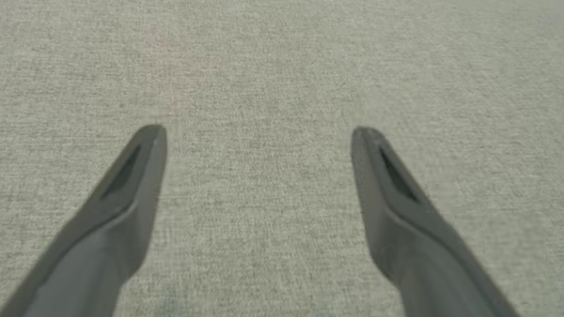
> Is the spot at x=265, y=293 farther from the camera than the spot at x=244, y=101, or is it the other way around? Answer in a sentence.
In this photo, of the spot at x=265, y=293 and the spot at x=244, y=101, the more distant one is the spot at x=244, y=101.
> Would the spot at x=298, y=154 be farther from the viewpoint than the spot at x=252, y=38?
No.
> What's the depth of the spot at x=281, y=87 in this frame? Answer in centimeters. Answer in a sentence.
In camera coordinates, the spot at x=281, y=87 has a depth of 22.2 cm.
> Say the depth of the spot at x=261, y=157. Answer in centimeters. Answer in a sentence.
From the lens, the spot at x=261, y=157 is about 18.9 cm away.
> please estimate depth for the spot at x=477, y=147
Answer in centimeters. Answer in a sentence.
The picture puts the spot at x=477, y=147 at a depth of 22.1 cm.
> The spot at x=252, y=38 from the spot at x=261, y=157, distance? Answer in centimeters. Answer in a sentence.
The 3D distance between the spot at x=252, y=38 and the spot at x=261, y=157 comes to 8.8 cm.
